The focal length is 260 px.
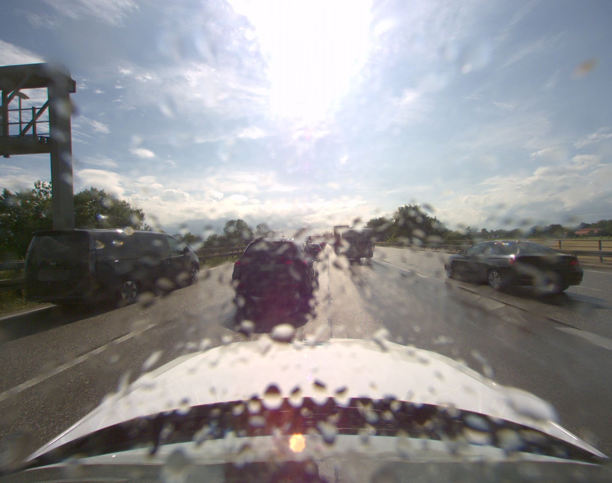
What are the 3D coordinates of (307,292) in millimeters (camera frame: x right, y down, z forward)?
(46, 1079, 5561)

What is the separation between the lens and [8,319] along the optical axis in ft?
18.2

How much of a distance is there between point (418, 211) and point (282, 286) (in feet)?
177

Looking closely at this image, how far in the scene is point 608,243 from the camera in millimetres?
13590

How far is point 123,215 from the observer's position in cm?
4086

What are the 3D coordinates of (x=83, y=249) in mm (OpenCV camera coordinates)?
(-4862, 178, 5714)

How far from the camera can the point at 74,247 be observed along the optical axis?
18.3 feet

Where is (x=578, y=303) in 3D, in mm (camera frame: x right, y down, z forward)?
(6037, 1355, 5784)

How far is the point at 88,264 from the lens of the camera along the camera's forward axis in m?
5.69

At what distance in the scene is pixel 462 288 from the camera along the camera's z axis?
779cm

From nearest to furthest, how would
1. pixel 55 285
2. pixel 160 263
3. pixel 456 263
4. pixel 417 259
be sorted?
pixel 55 285
pixel 160 263
pixel 456 263
pixel 417 259

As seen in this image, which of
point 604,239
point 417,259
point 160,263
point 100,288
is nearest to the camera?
point 100,288

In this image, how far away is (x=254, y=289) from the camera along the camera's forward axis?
18.1 ft

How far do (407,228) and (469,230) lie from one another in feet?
39.2

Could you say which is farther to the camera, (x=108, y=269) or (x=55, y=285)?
(x=108, y=269)

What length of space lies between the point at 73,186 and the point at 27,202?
28.3 meters

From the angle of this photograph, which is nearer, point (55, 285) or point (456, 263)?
point (55, 285)

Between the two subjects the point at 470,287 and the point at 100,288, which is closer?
the point at 100,288

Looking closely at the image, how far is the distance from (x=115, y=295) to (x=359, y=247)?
13.9 m

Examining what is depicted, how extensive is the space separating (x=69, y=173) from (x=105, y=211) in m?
31.8

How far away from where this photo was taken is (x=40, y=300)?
5482 millimetres

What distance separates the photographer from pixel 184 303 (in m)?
6.82

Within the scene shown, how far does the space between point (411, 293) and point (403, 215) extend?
51.6 meters
